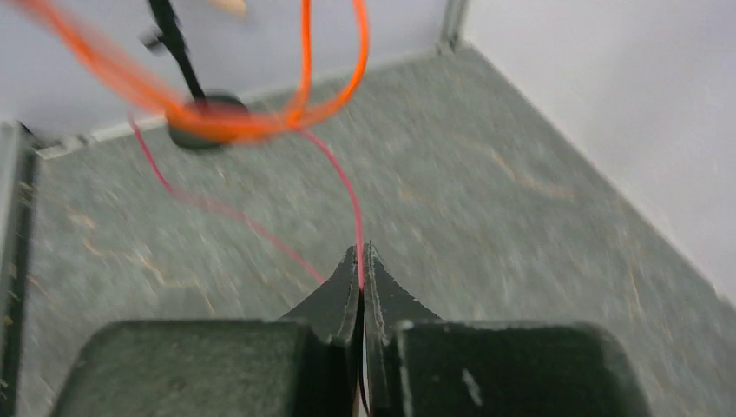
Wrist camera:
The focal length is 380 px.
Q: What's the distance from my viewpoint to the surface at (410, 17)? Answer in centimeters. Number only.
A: 66
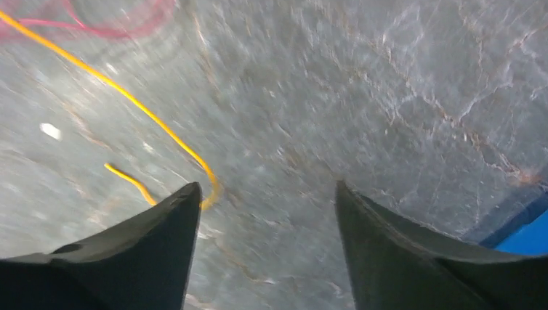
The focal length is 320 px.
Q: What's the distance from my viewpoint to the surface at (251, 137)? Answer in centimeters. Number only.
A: 19
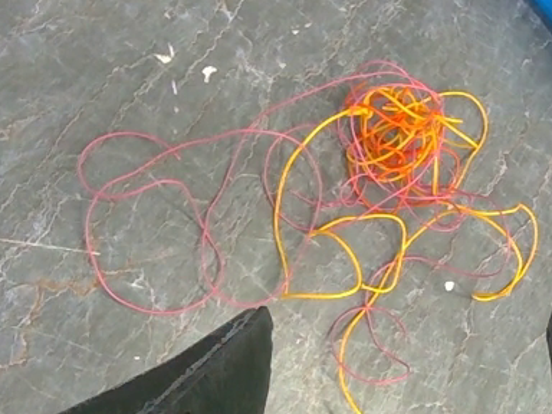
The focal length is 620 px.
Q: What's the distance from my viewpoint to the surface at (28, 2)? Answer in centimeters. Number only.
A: 36
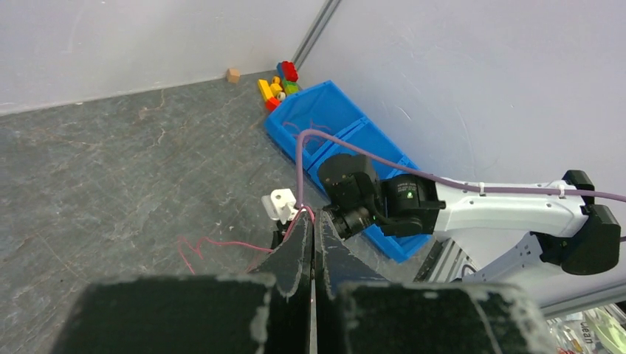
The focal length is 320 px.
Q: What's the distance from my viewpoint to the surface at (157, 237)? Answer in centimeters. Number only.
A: 52
